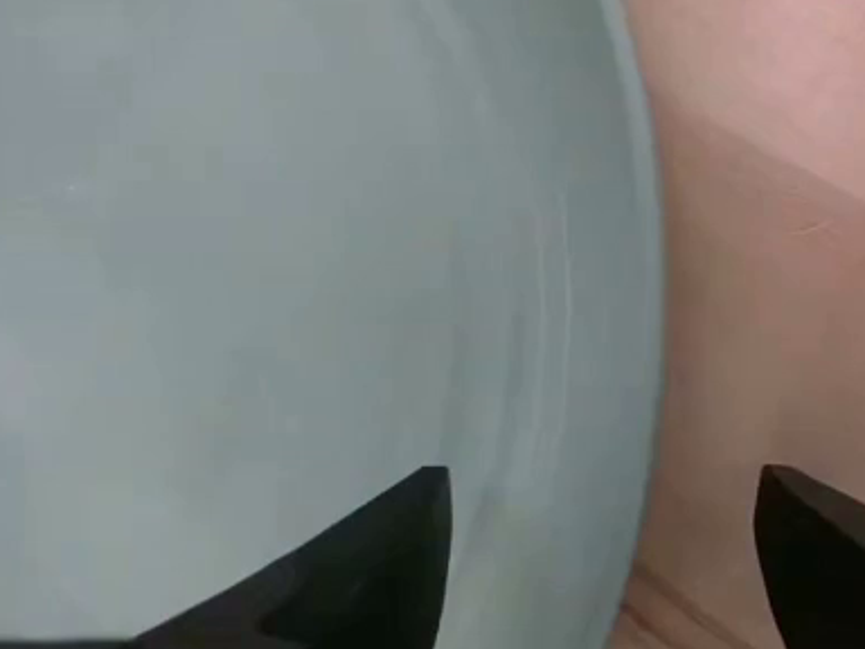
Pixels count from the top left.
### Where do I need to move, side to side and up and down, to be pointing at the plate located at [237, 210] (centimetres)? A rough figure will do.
7 cm to the left / 3 cm up

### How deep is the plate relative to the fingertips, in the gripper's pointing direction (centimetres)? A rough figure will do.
6 cm

